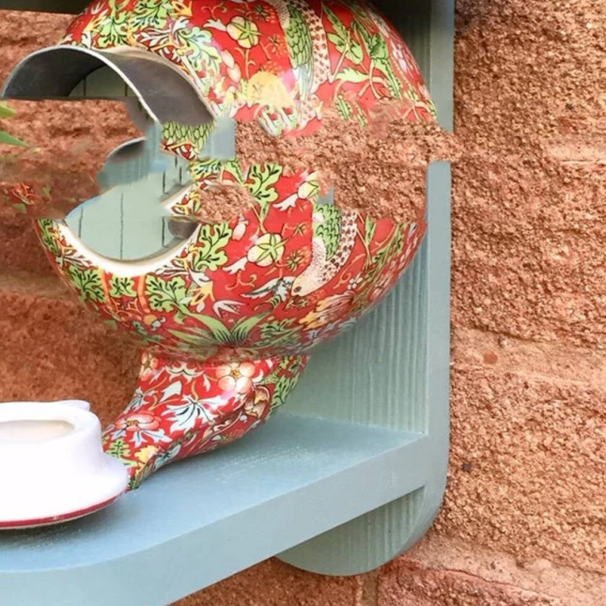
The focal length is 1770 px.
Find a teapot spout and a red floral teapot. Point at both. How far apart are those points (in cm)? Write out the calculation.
Teapot spout: pixel (196, 408), depth ≈ 67.5 cm
Red floral teapot: pixel (287, 231), depth ≈ 63.5 cm
Offset in the image plane ≈ 7.6 cm
Depth offset = 67.5 − 63.5 = 4.0 cm
Straight-line distance = √(offset in the image plane² + depth offset²) = √(7.6² + 4.0²) = 8.6 cm
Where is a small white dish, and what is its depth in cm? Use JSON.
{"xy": [11, 466], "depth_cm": 59.7}
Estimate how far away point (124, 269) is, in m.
0.65
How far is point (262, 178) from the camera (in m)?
0.63
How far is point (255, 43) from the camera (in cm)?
63.9
